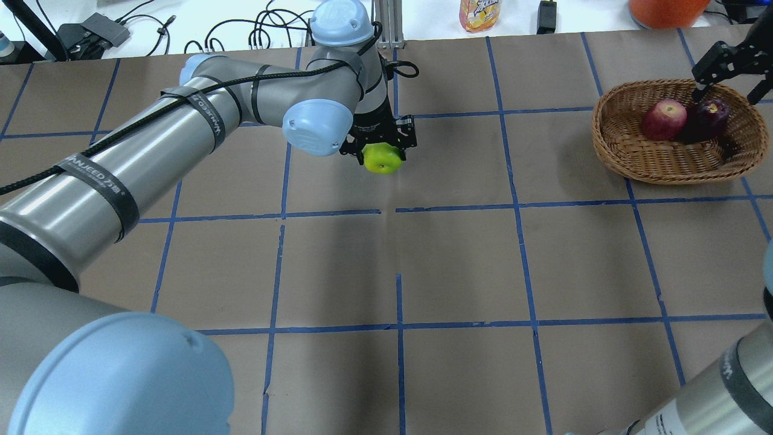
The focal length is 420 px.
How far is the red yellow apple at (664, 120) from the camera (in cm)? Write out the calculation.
Physical size ≈ 8.2 cm
Opposite edges: (664, 100), (664, 141)
Size in pixels = 141 - 100 = 41 px
Distance from the camera = focal length × physical size / size in pixels = 420 × 8.2 / 41 = 84.0 cm
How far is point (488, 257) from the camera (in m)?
0.831
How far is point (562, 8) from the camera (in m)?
1.200
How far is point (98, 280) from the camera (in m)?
0.861
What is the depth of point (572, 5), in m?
1.210
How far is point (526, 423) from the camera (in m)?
0.706
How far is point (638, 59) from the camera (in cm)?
100.8
